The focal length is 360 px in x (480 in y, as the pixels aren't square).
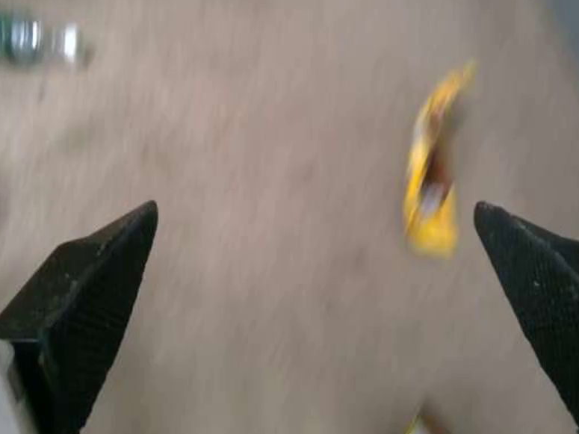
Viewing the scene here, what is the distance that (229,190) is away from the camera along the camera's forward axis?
47.5 centimetres

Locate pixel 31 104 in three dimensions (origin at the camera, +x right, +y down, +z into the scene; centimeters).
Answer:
(-42.7, -14.0, 57.4)

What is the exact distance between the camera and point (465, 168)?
0.47 metres

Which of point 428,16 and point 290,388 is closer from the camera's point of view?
point 290,388

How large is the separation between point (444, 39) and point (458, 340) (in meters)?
0.36

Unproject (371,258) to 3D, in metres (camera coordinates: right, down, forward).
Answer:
(0.096, 0.036, 0.423)

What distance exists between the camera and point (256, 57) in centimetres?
57.4

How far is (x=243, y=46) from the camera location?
586 mm

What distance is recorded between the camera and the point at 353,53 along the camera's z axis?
1.846ft

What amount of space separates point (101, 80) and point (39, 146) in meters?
0.12

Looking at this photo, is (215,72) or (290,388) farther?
(215,72)

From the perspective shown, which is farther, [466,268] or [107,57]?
[107,57]

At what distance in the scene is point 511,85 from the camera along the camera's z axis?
0.51 meters

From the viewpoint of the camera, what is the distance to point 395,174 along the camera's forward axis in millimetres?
468

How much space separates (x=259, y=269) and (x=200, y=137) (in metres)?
0.18

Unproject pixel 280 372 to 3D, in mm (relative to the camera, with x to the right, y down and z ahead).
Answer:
(-10, 122, 378)

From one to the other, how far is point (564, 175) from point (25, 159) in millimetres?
749

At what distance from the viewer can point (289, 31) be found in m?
0.59

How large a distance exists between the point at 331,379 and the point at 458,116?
12.91 inches

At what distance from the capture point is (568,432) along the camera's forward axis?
1.136 feet

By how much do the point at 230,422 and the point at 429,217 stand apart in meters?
0.28
